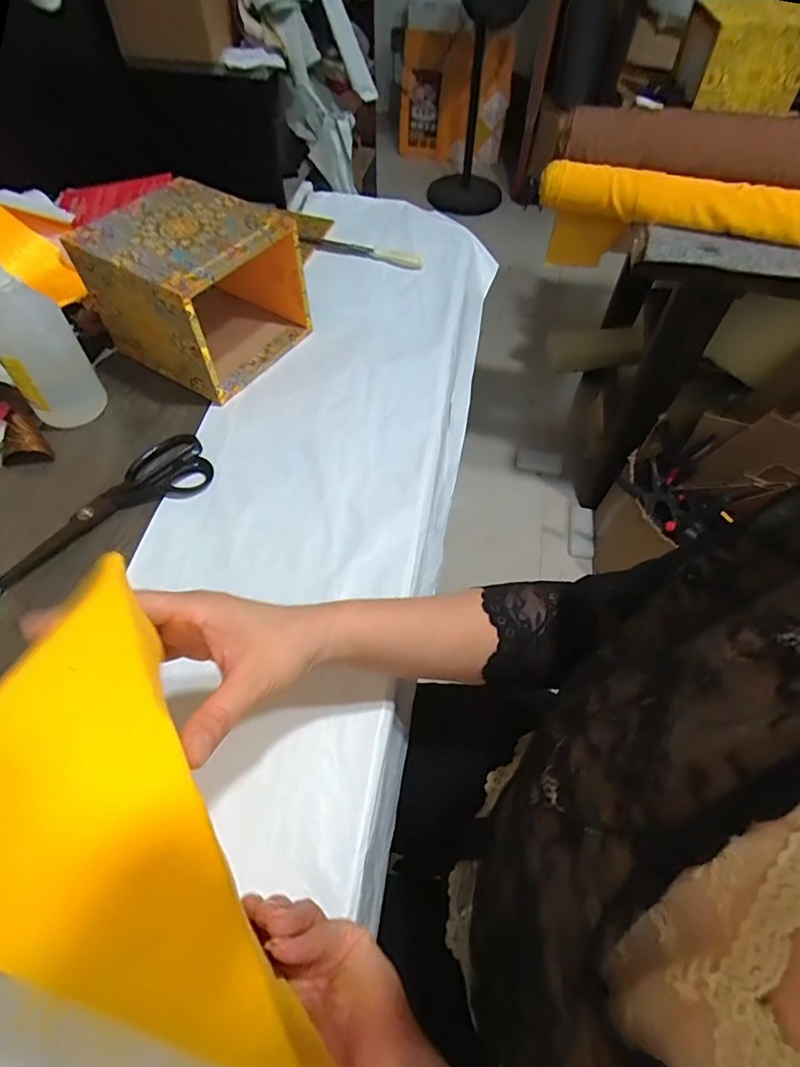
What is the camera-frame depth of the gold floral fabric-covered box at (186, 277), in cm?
61.8
